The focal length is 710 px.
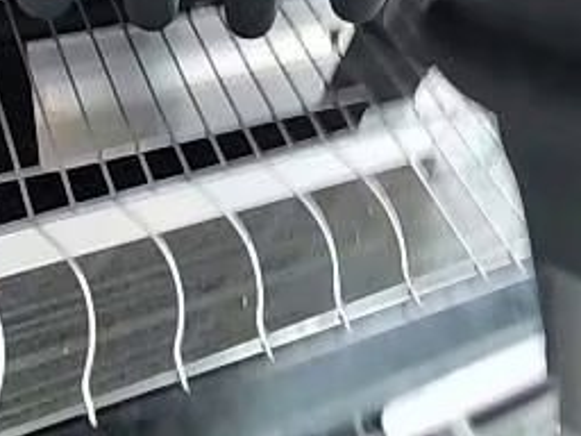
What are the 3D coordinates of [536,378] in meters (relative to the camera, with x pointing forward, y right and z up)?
(0.273, 0.090, -0.058)

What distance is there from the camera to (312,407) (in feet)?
0.786

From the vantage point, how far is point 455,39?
68mm

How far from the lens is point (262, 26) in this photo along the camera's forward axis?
6.98 inches

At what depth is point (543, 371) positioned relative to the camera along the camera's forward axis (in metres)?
0.274

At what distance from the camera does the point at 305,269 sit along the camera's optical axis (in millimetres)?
848

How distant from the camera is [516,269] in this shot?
0.304 m

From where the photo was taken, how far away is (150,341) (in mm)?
775

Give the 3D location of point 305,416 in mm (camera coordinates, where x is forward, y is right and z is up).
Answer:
(238, 4, -64)

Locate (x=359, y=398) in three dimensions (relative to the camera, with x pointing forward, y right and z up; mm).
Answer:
(246, 23, -60)

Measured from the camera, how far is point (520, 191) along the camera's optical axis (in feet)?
0.251

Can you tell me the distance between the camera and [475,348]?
0.269 metres
